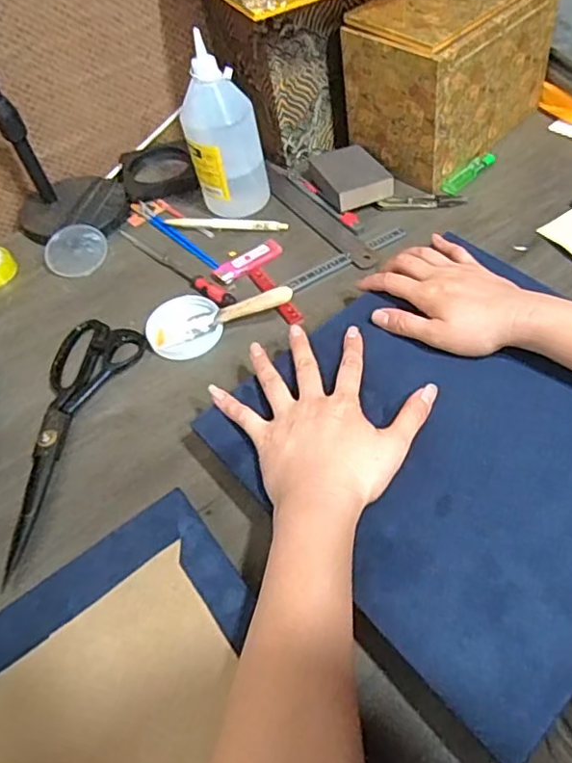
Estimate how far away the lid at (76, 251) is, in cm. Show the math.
Edge pixels: (44, 251), (108, 251)
Physical size parallel to the image plane ≈ 7.0 cm
Size in pixels = 108 − 44 = 64 px
Focal length ≈ 600 px
Depth = focal length × physical size / size in pixels = 600 × 7.0 / 64 = 65.6 cm
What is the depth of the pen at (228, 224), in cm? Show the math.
Edge pixels: (167, 222), (289, 226)
Physical size parallel to the image plane ≈ 13.9 cm
Size in pixels = √((289 − 167)² + (226 − 222)²) = 122 px
Depth = focal length × physical size / size in pixels = 600 × 13.9 / 122 = 68.4 cm
